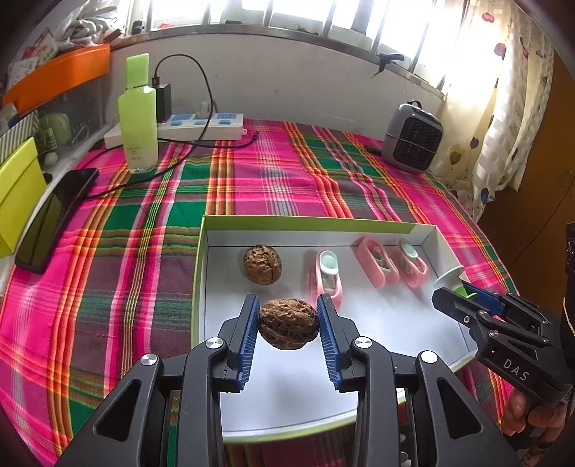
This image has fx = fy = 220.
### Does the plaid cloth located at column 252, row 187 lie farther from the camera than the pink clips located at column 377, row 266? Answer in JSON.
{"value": true}

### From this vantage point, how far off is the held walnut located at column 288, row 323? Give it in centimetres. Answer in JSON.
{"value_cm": 10.1}

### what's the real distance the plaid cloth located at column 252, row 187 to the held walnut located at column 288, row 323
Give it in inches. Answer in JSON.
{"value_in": 7.1}

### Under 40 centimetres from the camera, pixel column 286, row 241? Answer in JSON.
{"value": true}

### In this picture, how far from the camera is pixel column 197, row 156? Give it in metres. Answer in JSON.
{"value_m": 0.274}

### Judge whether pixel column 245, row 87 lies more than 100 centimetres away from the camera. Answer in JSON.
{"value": false}

